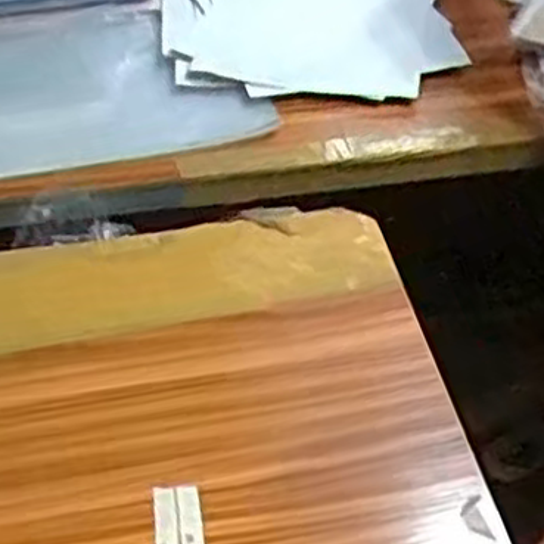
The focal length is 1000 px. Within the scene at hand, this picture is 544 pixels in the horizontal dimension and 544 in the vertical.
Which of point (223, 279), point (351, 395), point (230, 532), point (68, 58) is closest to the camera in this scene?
point (230, 532)

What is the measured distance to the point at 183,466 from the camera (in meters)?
0.597

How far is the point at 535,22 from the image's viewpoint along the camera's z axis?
0.939 metres

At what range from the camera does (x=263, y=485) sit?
58.8cm

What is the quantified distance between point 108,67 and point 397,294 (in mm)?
378

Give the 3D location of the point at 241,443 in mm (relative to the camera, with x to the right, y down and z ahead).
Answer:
(-19, 103, 613)

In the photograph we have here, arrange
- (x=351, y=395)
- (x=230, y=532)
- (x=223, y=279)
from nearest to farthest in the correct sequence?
(x=230, y=532)
(x=351, y=395)
(x=223, y=279)

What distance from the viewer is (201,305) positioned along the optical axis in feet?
2.257

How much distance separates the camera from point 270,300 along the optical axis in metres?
0.697

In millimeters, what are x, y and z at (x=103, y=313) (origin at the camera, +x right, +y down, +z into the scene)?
(-115, 28, 683)

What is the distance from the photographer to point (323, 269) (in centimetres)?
72.0

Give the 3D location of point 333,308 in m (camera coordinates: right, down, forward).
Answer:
(0.043, 0.025, 0.696)

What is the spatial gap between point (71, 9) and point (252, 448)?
529 millimetres

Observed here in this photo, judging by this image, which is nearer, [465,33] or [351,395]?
[351,395]

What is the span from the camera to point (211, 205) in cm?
82.8

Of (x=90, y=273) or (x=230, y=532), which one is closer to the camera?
(x=230, y=532)

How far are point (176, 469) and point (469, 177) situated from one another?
0.402 m

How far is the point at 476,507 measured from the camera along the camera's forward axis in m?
0.572

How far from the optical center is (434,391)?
64.2 cm

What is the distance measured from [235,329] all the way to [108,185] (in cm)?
19.8

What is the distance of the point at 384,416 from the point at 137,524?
164 millimetres

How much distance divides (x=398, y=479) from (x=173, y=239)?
254 mm

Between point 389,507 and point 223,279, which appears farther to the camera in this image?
point 223,279
